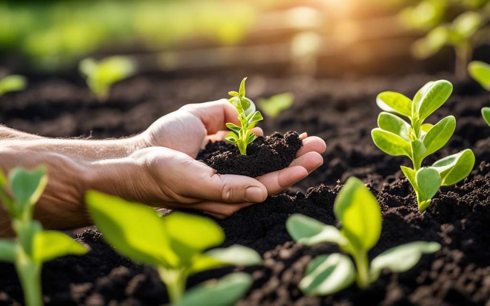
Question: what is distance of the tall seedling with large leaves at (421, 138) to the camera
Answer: 0.71 meters.

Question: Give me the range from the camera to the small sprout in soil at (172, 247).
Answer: The camera is 0.53 meters from the small sprout in soil at (172, 247).

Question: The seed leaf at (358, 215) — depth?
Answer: 0.55 meters, roughly.

